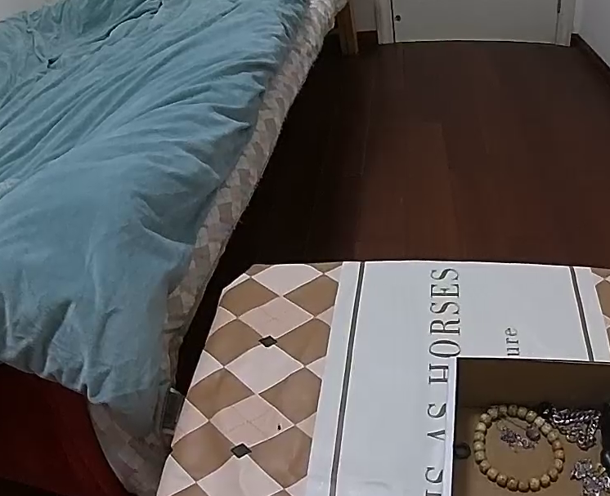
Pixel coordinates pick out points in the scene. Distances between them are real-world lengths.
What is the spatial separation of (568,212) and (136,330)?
3.773 feet

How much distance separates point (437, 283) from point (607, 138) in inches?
54.06

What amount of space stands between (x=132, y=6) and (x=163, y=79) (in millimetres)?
1103

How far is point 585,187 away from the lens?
128.1 centimetres

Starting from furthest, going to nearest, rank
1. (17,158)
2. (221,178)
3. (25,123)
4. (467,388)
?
1. (25,123)
2. (17,158)
3. (221,178)
4. (467,388)

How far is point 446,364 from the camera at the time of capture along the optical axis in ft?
1.393

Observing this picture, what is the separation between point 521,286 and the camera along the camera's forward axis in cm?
47.5

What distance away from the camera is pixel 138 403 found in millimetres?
456

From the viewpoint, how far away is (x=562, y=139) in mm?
1484

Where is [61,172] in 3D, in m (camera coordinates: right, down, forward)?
(-0.276, -0.101, 0.523)

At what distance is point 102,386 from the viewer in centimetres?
43.6

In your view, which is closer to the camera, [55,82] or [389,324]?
[389,324]

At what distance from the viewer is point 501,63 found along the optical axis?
2008mm

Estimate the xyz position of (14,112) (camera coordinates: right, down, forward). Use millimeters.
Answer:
(-734, -386, 1088)

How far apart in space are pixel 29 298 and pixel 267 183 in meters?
1.141

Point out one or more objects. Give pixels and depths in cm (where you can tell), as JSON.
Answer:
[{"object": "wooden bead bracelet", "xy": [519, 449]}, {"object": "checked cloth", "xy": [249, 399], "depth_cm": 43.9}, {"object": "blue duvet", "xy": [29, 195], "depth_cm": 49.5}]

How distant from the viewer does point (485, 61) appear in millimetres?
2042

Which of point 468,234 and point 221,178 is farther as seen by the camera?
point 468,234
